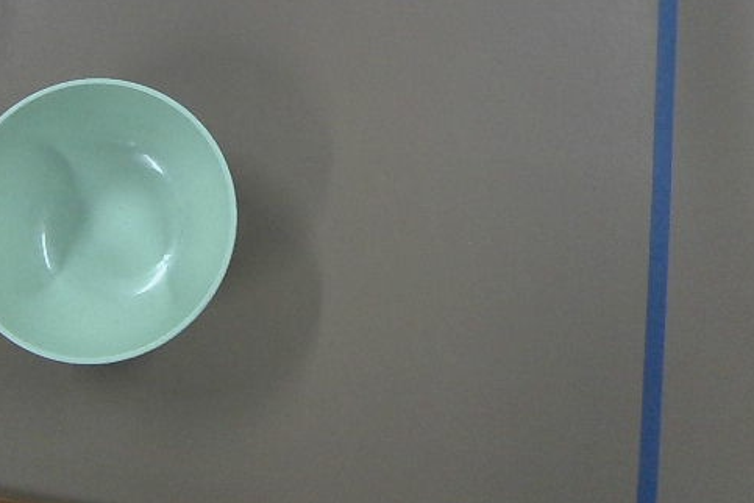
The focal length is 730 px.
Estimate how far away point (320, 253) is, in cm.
39.1
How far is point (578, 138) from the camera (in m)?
0.40
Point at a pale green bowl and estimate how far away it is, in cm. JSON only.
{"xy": [94, 222], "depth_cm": 38.8}
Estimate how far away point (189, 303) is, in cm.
34.8
